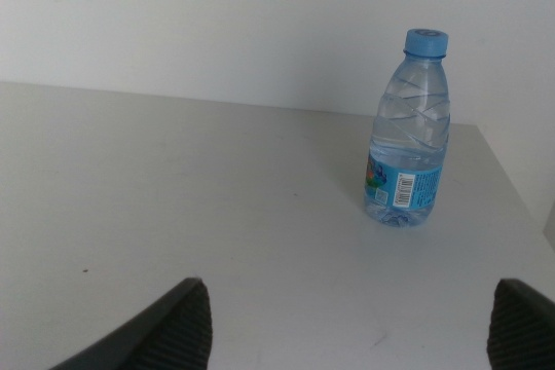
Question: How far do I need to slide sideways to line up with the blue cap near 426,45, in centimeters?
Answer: Approximately 6.5 cm right.

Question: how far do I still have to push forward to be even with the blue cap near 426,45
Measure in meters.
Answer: 0.262 m along the approach axis.

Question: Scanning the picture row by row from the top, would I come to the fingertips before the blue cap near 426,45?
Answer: No.

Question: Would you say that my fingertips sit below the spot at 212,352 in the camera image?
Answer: No.

